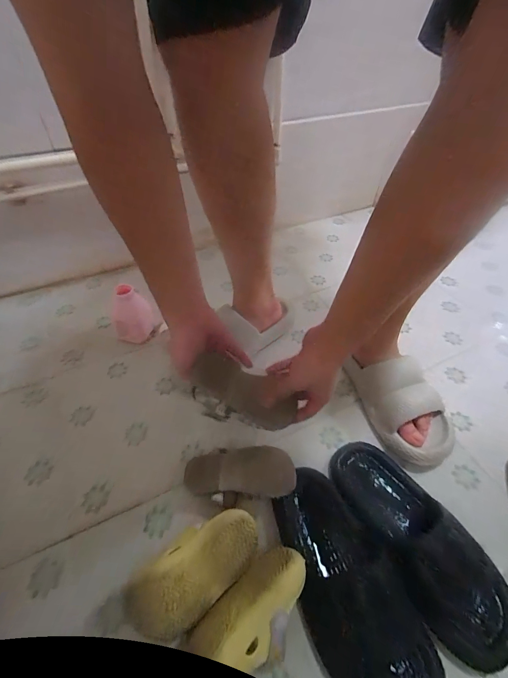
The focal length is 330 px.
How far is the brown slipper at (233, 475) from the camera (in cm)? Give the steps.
Edges: (184, 472), (295, 472)
Real size parallel to the image plane ≈ 16.4 cm
Apparent size = 295 - 184 = 111 px
Distance from the camera = focal length * real size / apparent size = 330 * 16.4 / 111 = 48.8 cm
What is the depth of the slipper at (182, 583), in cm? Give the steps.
Edges: (134, 629), (250, 514)
Real size parallel to the image plane ≈ 20.1 cm
Apparent size = sqrt((250 - 134)^2 + (629 - 514)^2) = 163 px
Distance from the camera = focal length * real size / apparent size = 330 * 20.1 / 163 = 40.7 cm
